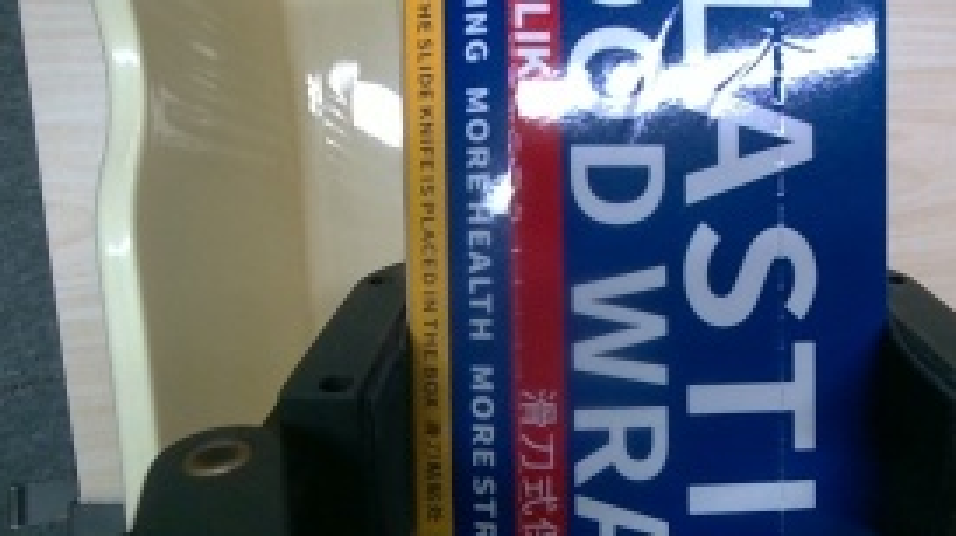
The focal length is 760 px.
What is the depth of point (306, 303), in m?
0.33
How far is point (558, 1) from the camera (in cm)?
8.0
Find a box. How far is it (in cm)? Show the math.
Location: (646, 1)
Edge pixels: (411, 266), (884, 266)
Apparent span = 884 - 411 = 473 px
Physical span ~ 5.1 cm
Depth = focal length * physical span / apparent span = 760 * 5.1 / 473 = 8.2 cm
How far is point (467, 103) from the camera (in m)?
0.08
